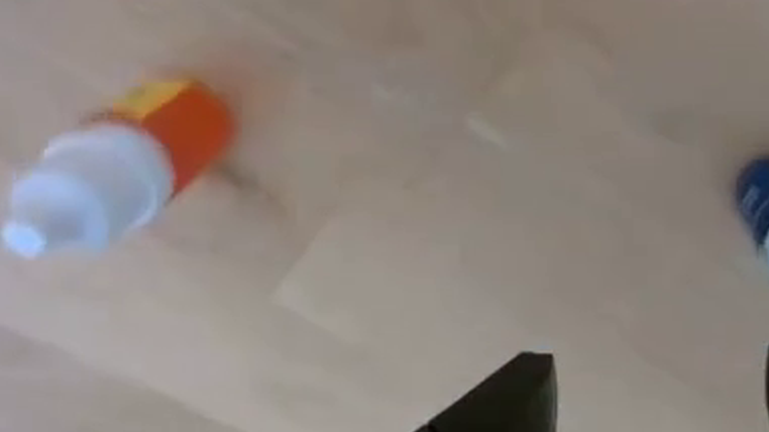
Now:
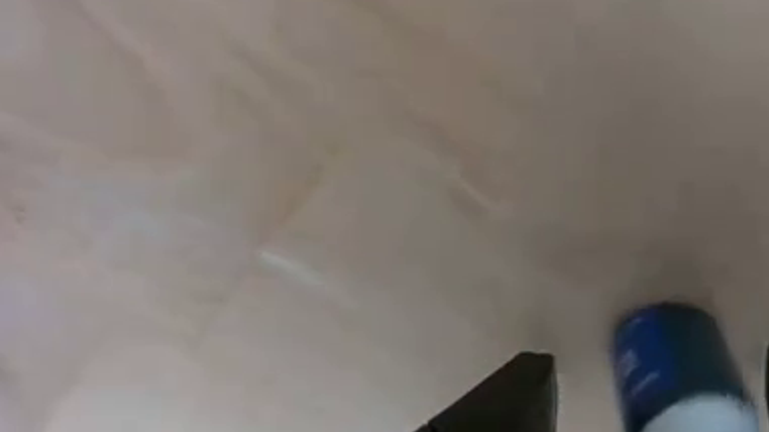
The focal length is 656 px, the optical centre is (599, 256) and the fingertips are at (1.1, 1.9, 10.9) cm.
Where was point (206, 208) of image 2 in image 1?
[426, 85]
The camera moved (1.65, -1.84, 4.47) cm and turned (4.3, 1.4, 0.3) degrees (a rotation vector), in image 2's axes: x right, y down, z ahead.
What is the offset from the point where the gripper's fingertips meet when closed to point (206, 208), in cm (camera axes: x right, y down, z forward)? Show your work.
In image 1: (426, 85)
Lens distortion: small
Corrected for the turn = (426, 85) rotated by (-4.3, -1.4, -0.3) degrees = (411, 137)
Disparity in x = 411 - 206 = 205 px
Pixels from centre = 411 - 599 = -188 px
Depth = (focal length × move right - pixels from centre × move ahead) / disparity = (656 × 1.65 - (-188) × 4.47) / 205 = (1082.4 - (-840.36)) / 205 = 1922.76 / 205 = 9.4 cm
Right of the camera = (x - centre x) × depth / focal length = (206 - 599) × 9.4 / 656 = -5.6 cm
Down from the camera = (y - centre y) × depth / focal length = (208 - 256) × 9.4 / 656 = -0.7 cm
From the fingertips = (right, down, depth) - fingertips = (-5.6, -0.7, 9.4) - (1.1, 1.9, 10.9) = (-6.7, -2.6, -1.5) cm
Between the fingers? no
